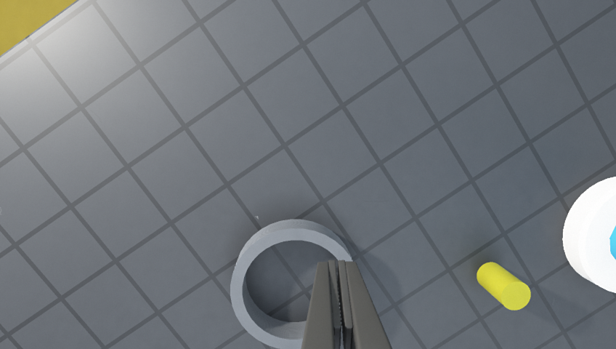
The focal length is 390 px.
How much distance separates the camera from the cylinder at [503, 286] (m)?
roughly 0.278 meters
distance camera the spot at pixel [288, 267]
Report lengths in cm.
roughly 30.3 centimeters
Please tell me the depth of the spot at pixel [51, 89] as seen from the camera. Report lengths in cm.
roughly 27.4 centimeters
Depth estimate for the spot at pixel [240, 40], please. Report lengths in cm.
roughly 27.5 centimeters
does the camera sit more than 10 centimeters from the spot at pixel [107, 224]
yes
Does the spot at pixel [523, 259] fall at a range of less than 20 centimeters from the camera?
no
